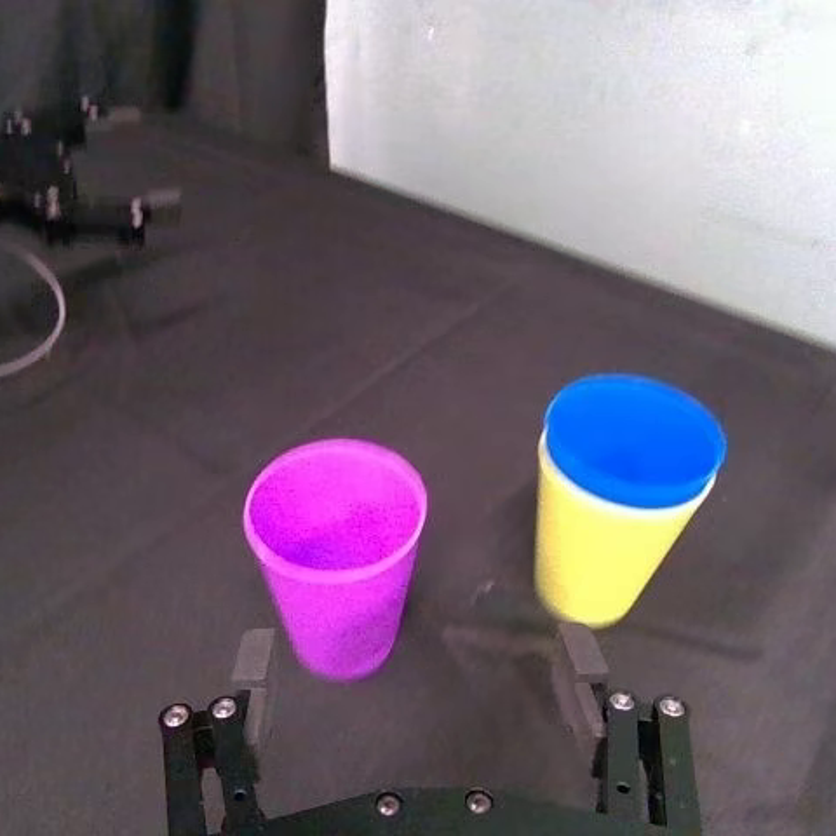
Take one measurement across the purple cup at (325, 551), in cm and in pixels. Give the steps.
Real span: about 9.1 cm
Endpoints: (299, 659), (353, 439)
Span in pixels = sqrt((353 - 299)^2 + (659 - 439)^2) = 227 px
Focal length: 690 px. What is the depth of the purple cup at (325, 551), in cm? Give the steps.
Depth = focal length * real span / span in pixels = 690 * 9.1 / 227 = 27.7 cm
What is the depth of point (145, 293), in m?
0.513
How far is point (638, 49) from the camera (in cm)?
69.2
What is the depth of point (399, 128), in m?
0.963
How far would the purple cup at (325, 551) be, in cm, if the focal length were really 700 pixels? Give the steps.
Depth = focal length * real span / span in pixels = 700 * 9.1 / 227 = 28.1 cm
